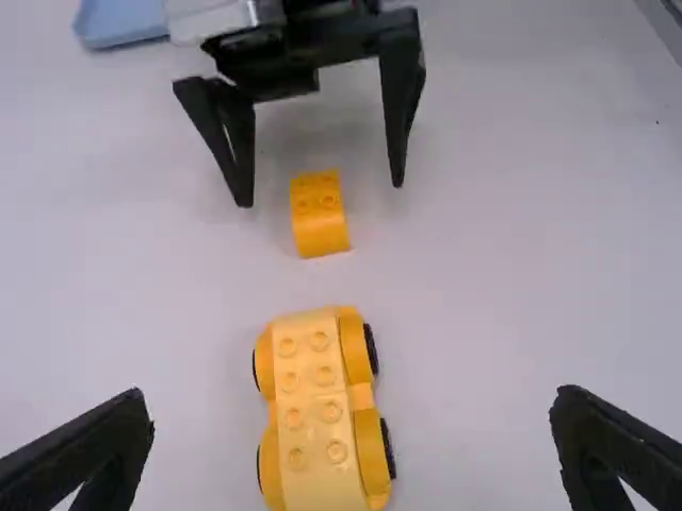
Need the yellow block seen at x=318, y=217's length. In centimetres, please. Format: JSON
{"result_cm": 5.3}
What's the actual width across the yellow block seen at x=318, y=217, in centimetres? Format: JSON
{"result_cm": 3.1}
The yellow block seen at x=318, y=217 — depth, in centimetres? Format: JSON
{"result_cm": 24.9}
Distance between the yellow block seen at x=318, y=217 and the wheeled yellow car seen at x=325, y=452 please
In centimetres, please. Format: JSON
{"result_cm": 13.1}
